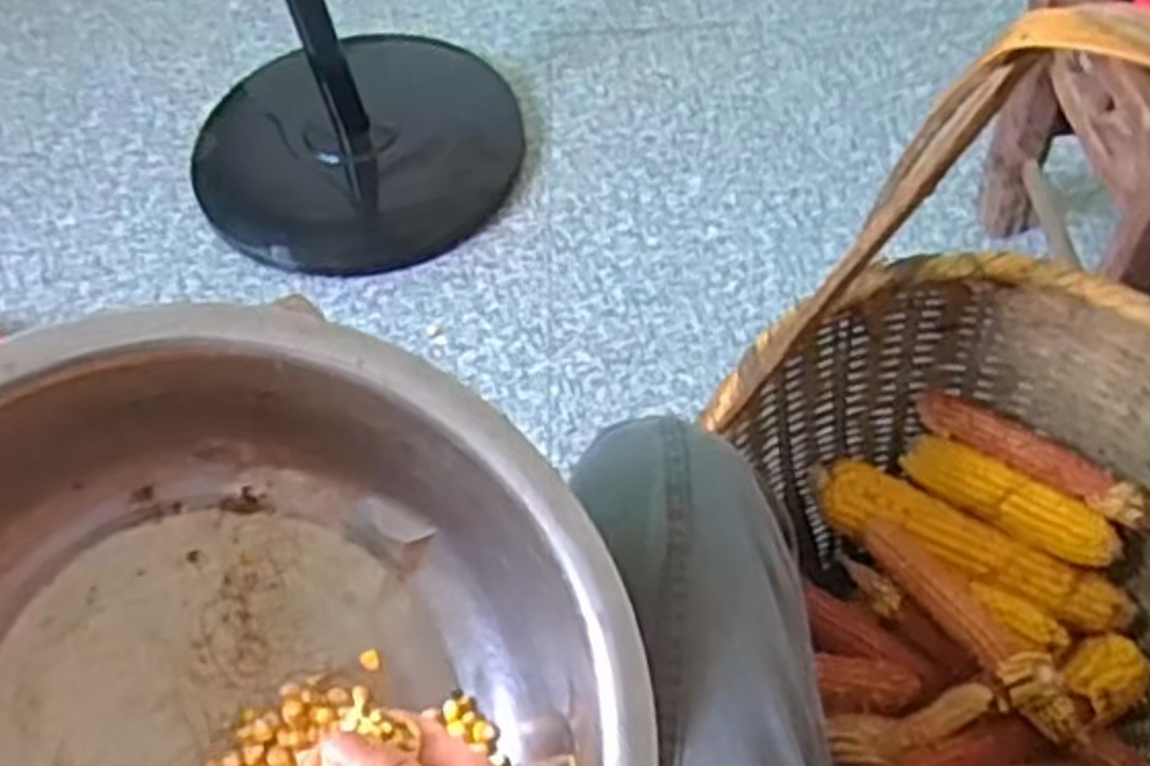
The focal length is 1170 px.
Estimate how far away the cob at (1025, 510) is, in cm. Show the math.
Endpoints: (908, 449), (1121, 557)
True size ~ 17.8 cm
Size in pixels = sqrt((1121 - 908)**2 + (557 - 449)**2) = 239 px
Distance = focal length * true size / size in pixels = 1170 * 17.8 / 239 = 87.1 cm
